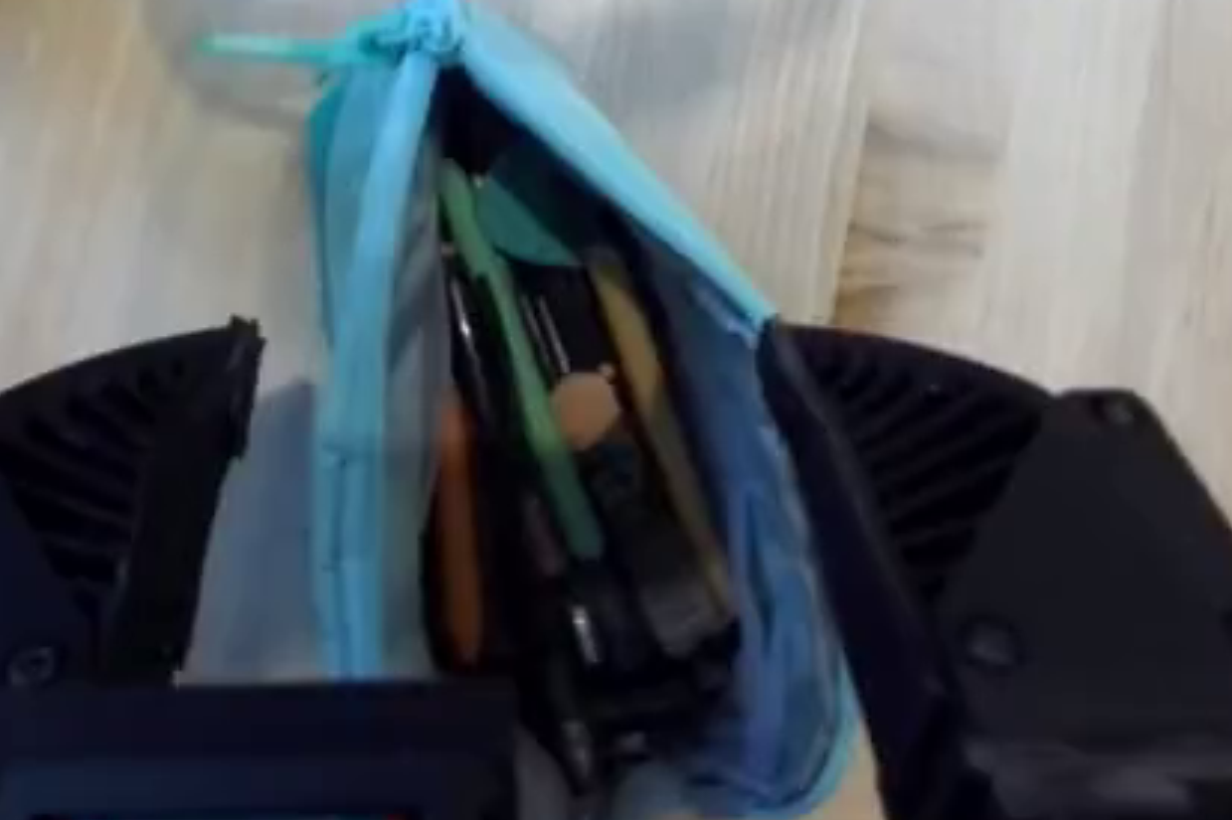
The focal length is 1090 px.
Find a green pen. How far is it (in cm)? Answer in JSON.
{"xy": [484, 266], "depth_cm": 30.1}
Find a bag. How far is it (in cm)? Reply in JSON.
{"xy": [759, 773], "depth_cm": 27.8}
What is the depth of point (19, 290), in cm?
32.3
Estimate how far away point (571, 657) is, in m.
0.300
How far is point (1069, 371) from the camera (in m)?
0.351
